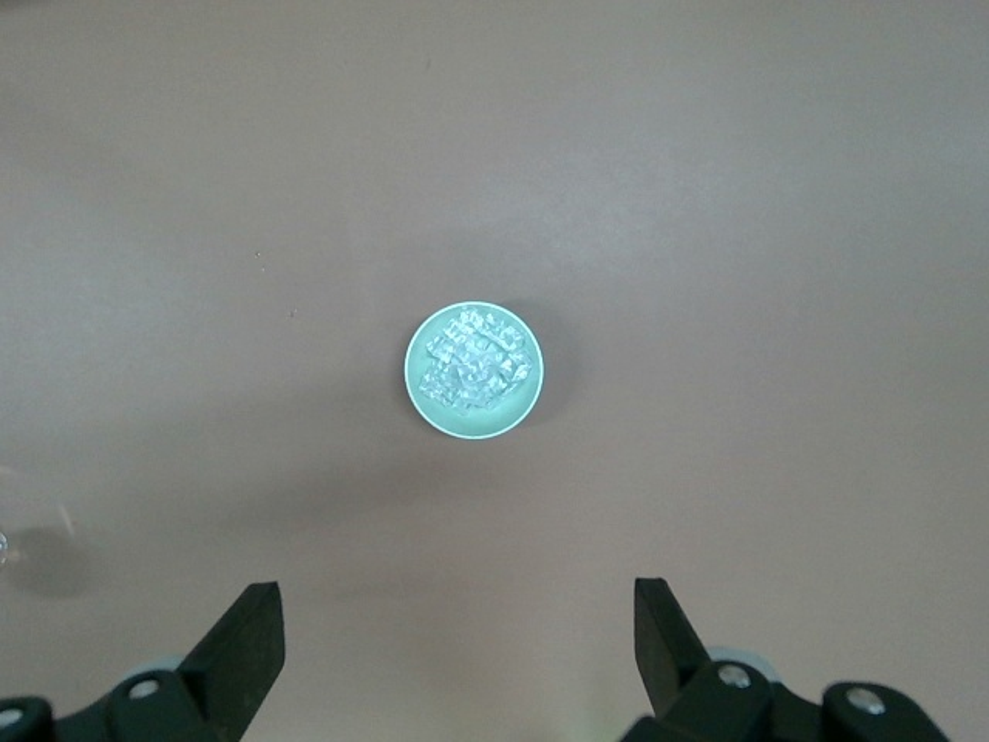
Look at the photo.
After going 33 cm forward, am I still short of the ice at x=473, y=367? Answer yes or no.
Yes

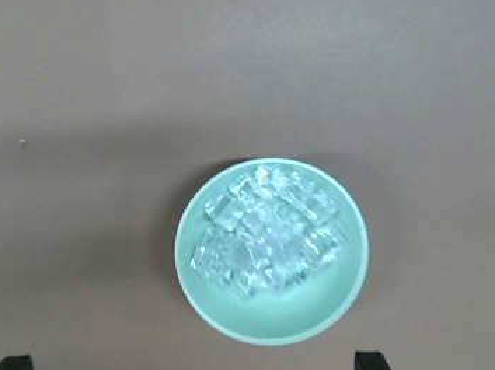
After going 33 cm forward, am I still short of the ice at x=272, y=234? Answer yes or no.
No

